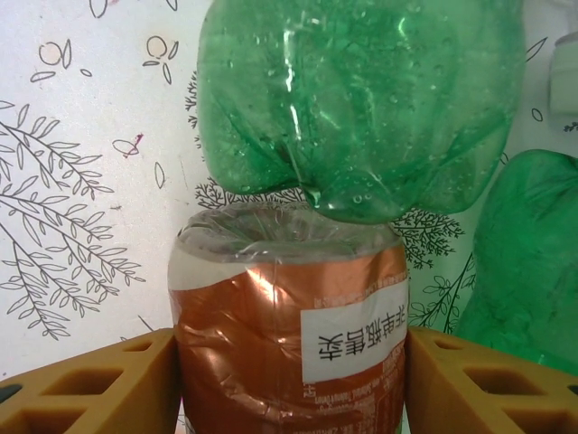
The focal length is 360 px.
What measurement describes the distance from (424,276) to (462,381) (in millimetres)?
59

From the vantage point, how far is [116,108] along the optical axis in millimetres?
101

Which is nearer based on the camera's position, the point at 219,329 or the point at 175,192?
the point at 219,329

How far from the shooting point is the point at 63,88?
0.099 metres

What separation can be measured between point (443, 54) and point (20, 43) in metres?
0.107

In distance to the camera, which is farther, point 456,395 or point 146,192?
point 146,192

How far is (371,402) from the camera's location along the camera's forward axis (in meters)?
0.072

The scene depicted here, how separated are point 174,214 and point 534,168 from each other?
0.100m

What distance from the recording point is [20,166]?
0.341ft

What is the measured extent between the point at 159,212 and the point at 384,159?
77 mm

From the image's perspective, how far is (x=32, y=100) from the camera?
0.325 feet

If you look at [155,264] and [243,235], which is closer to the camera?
[243,235]

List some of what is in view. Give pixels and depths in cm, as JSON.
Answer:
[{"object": "crumpled green plastic bottle", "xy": [361, 99], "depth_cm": 5.4}, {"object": "copper-brown plastic bottle", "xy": [289, 303], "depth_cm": 6.3}]

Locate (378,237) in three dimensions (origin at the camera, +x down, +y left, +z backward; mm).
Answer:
(4, -18, -71)

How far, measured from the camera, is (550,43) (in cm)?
10.3

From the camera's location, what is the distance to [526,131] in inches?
4.31

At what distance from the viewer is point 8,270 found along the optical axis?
113mm

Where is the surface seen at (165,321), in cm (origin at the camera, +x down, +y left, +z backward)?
(3.6, 4.2, -12.1)
